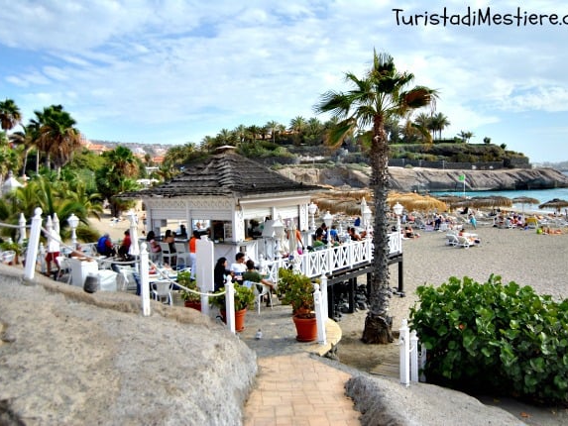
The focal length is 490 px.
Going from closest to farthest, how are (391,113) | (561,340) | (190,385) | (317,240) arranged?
1. (190,385)
2. (561,340)
3. (391,113)
4. (317,240)

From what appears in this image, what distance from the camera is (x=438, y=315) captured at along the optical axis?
8.35 metres

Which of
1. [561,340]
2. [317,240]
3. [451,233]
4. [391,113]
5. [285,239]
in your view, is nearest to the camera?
[561,340]

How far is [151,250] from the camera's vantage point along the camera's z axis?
12.5 m

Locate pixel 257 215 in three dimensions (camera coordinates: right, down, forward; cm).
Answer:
(-70, 6, 1277)

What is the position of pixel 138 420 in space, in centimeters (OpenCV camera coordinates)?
(-112, 159, 374)

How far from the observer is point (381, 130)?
10438 mm

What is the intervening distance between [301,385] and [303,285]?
7.10 ft

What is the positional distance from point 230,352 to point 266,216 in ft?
24.8

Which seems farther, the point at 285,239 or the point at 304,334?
the point at 285,239

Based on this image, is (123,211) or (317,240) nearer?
(317,240)

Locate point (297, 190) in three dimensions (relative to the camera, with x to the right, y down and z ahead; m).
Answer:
(0.39, -0.62, 13.60)

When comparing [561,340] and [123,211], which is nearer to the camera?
[561,340]

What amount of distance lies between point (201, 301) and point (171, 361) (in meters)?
3.69

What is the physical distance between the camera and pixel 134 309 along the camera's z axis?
22.0ft

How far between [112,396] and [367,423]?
2.63 m

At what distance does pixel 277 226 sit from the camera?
12.5 m

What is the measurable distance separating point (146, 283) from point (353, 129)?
6.00m

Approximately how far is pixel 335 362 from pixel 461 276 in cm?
1329

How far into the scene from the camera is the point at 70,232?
16223mm

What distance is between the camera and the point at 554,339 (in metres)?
7.48

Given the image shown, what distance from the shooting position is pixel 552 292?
16.2 metres

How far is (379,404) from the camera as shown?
17.1ft
